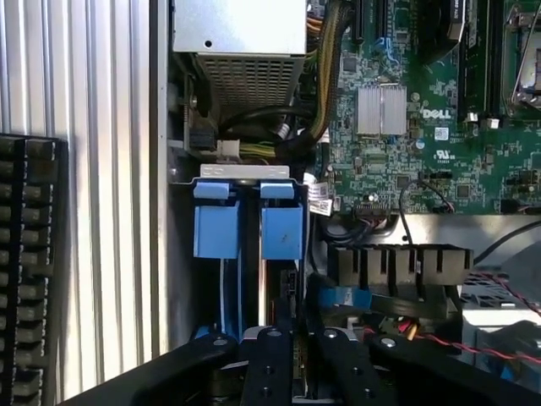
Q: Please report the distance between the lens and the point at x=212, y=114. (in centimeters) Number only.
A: 21.1
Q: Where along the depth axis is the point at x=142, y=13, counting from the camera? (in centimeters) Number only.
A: 31.5
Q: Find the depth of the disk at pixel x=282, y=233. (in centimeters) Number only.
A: 16.9
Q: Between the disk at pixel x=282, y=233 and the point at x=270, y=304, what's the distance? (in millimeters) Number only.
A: 40
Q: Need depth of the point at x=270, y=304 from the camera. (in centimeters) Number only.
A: 17.7
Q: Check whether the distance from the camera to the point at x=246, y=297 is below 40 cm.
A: Yes
